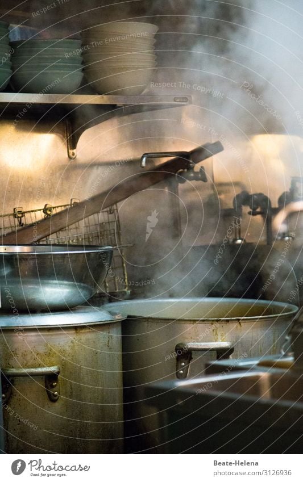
Query: In the actual world, the white ceramic bowl at (123, 28) is how far from the stock pot rim at (199, 300)? (in feet) Number only.
Result: 2.3
Query: What is the distance between the camera and the stock pot handle at (199, 347)? (in feet) Number only.
Result: 7.3
Query: So how far away from us is the surface at (12, 14) in this picture? (in feet) Number only.
Result: 8.5
Query: Check whether the distance from the camera to the large aluminum stock pot at (190, 346) exceeds 20 ft. Return a boolean.
Result: False
Query: If I'm looking through this camera, how far away is the wooden paddle? (in feet) Number only.
Result: 9.0
